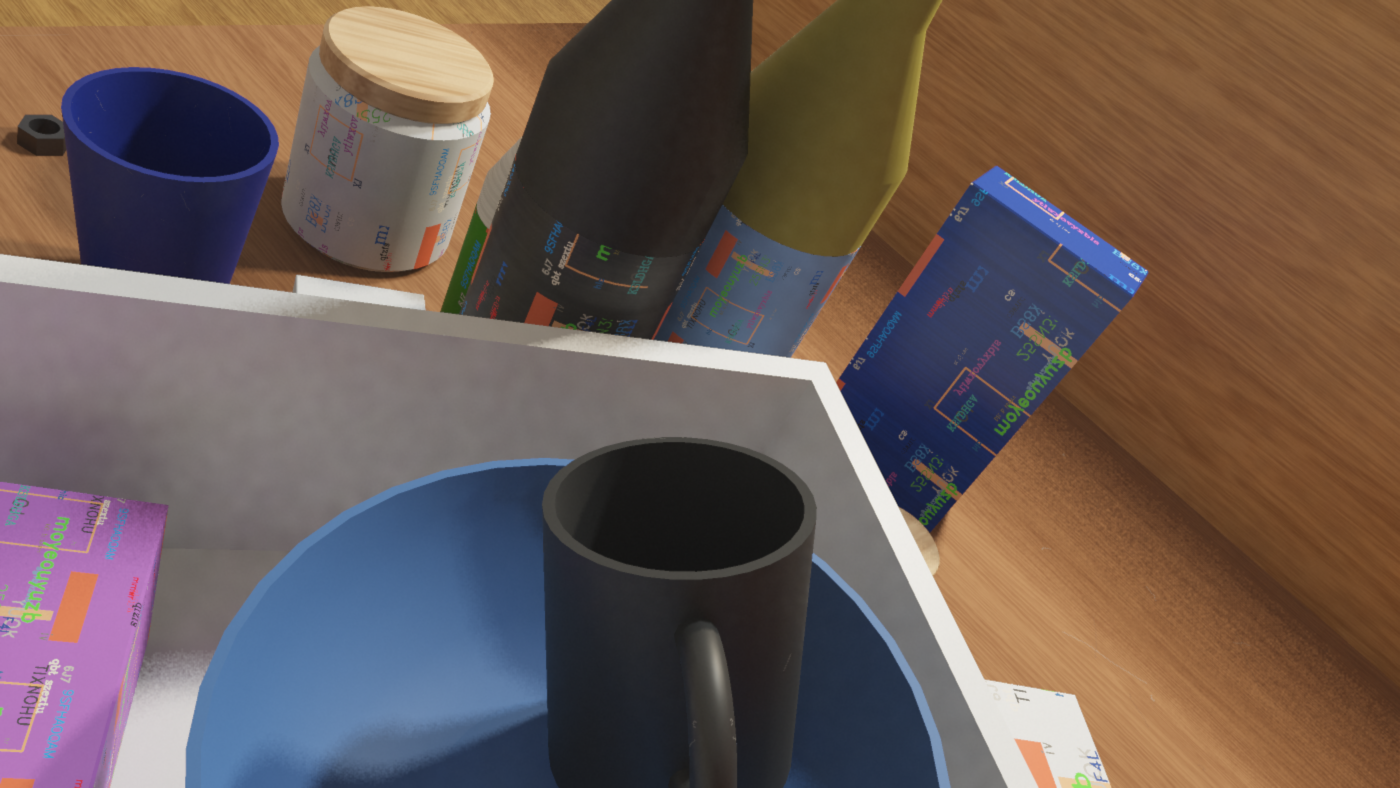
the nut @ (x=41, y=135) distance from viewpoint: 494 millimeters.
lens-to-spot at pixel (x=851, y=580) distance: 376 millimeters.
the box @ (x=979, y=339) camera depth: 512 millimeters.
